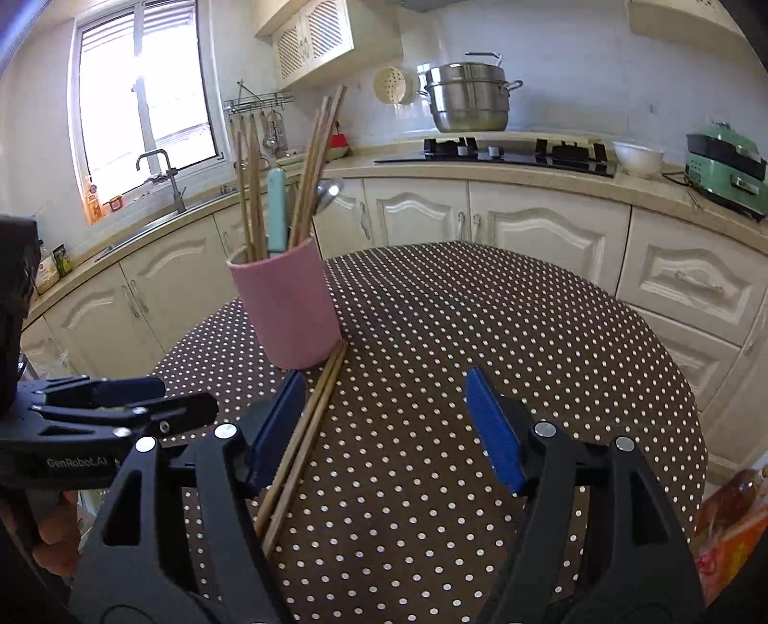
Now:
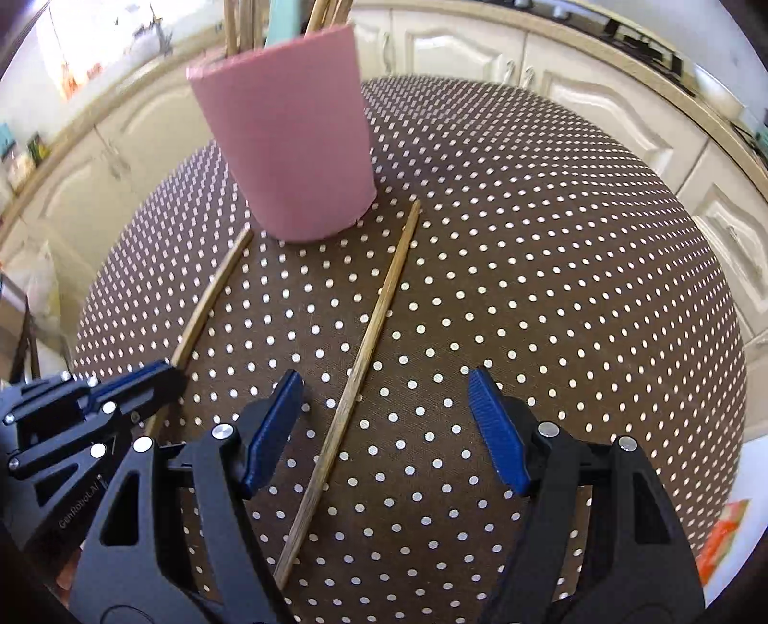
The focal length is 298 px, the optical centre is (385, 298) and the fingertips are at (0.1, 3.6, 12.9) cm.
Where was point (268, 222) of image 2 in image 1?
[275, 356]
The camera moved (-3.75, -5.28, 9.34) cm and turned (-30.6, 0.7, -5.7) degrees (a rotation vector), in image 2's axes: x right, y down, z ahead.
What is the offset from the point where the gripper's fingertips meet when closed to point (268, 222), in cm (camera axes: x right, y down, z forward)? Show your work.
Match in image 1: (275, 356)
Lens distortion: too large to triangulate
Depth by eye ≈ 15.4 cm
Right of the camera ≈ -6.5 cm
Down from the camera ≈ -4.2 cm
Offset = (right, down, depth) - fingertips = (-6.5, -4.2, 15.4) - (0.1, 3.6, 12.9) = (-6.6, -7.8, 2.5) cm
If I closed now, would that point be between the fingertips? no
